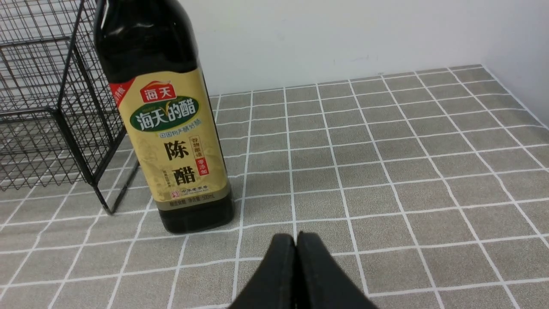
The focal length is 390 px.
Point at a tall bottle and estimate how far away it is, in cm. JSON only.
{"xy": [167, 129], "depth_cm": 30.1}
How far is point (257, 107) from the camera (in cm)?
54.2
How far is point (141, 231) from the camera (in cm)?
37.2
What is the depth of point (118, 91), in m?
0.280
